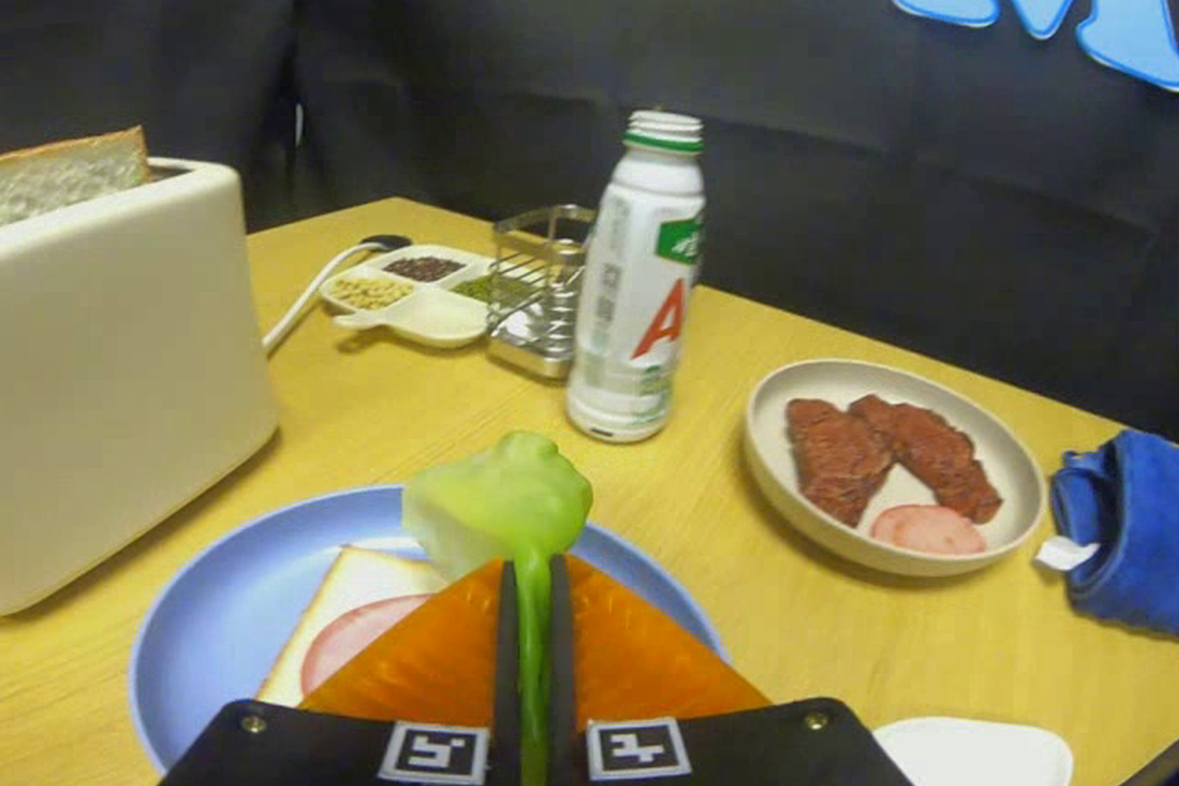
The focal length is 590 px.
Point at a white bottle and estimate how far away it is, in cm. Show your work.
Location: (636, 280)
Endpoints: (584, 268), (695, 285)
Apparent size = sqrt((695 - 584)**2 + (285 - 268)**2) = 112 px
Real size ~ 6.0 cm
Depth = focal length * real size / apparent size = 590 * 6.0 / 112 = 31.6 cm
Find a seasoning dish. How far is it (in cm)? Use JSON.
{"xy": [408, 298], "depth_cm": 46.0}
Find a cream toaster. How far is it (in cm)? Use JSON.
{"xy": [46, 381], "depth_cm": 15.4}
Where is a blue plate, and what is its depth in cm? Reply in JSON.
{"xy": [221, 601], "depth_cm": 17.5}
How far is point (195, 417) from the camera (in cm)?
22.9
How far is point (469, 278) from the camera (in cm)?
53.2
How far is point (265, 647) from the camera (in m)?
0.164
